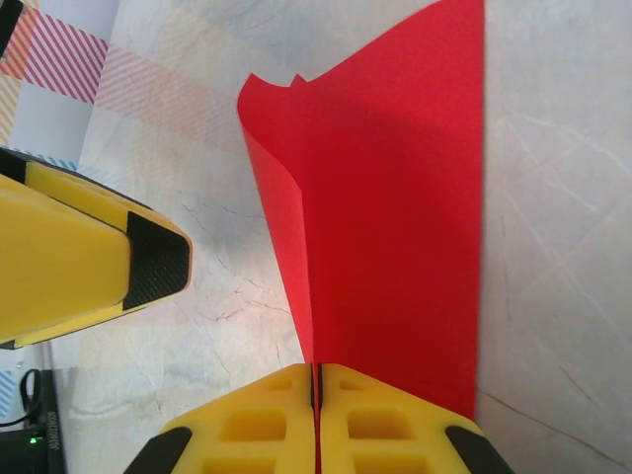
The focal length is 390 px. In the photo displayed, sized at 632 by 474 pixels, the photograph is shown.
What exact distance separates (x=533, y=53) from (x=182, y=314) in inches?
7.06

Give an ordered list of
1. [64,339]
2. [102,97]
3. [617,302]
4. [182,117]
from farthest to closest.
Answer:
[102,97] > [64,339] > [182,117] > [617,302]

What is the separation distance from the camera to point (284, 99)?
0.505 ft

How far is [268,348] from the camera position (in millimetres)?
139

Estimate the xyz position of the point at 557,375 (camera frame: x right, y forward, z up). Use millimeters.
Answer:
(46, 72, -26)

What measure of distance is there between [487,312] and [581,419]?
0.024 meters

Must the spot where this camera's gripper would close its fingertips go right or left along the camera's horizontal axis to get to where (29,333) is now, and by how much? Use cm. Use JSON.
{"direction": "left", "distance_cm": 5.4}

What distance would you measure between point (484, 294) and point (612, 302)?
23 millimetres

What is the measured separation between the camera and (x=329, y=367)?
0.280ft

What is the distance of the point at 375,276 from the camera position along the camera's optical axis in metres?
0.106

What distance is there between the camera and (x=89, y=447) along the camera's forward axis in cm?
27.8

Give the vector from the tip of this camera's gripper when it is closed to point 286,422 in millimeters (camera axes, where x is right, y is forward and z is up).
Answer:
(-6, -26, 3)

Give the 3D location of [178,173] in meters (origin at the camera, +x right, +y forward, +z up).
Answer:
(-0.080, 0.232, 0.039)

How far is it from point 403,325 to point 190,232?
5.57 inches

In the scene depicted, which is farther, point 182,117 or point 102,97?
point 102,97

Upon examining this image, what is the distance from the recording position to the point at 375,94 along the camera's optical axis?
117 mm

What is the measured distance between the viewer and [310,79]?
14.6 centimetres

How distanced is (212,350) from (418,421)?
12.2 centimetres

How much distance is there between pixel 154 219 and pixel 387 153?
7.1 centimetres

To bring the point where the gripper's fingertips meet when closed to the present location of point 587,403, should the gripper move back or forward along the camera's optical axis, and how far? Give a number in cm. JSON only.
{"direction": "back", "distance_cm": 2.5}

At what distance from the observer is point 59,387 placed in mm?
384

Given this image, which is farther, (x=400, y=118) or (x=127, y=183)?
(x=127, y=183)

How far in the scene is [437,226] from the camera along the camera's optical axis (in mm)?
94

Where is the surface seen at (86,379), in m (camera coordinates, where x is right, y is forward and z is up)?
(-0.182, 0.312, -0.114)

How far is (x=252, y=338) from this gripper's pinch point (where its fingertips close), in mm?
60

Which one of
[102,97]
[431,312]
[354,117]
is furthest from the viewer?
[102,97]

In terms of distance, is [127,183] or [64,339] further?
[64,339]
